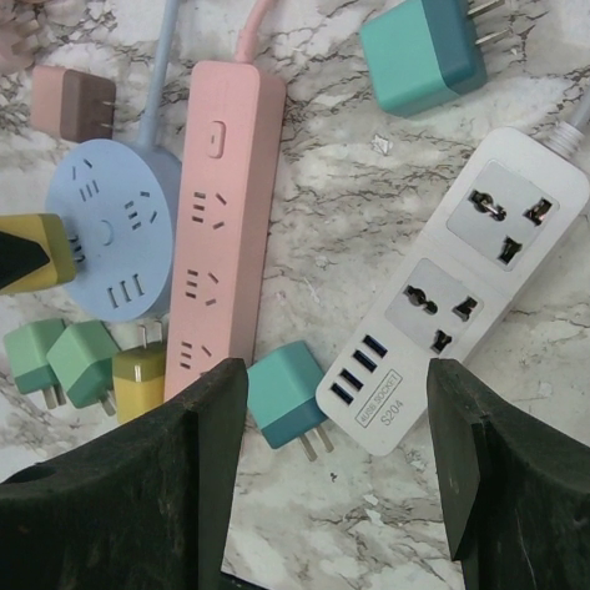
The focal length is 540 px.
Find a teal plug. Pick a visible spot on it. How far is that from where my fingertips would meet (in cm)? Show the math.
Where the fingertips would meet: at (338, 369), depth ≈ 14.9 cm
Teal plug: at (419, 40), depth ≈ 22.5 cm
Forward = object depth - fingertip depth = 22.5 - 14.9 = 7.6 cm
Right of the fingertips ≈ 3.0 cm
Down from the fingertips ≈ -12.8 cm
Distance = sqrt(forward^2 + right^2 + down^2) = sqrt(7.6^2 + 3.0^2 + (-12.8)^2) = 15.2 cm
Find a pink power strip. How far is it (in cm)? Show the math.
Position in the image: (236, 109)
Opposite edges: (178, 227), (266, 238)
Size in pixels = sqrt((266 - 178)^2 + (238 - 227)^2) = 89 px
Real size ≈ 4.8 cm
Depth = focal length * real size / size in pixels = 540 * 4.8 / 89 = 29.1 cm
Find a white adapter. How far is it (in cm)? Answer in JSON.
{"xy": [519, 193], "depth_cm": 21.4}
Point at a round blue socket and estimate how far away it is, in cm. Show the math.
Position in the image: (115, 183)
Opposite edges: (102, 318), (117, 143)
Size in pixels = sqrt((117 - 102)^2 + (318 - 143)^2) = 176 px
Real size ≈ 10.5 cm
Depth = focal length * real size / size in pixels = 540 * 10.5 / 176 = 32.2 cm
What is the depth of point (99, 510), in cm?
6.2
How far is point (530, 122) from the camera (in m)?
0.237
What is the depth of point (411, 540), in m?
0.296
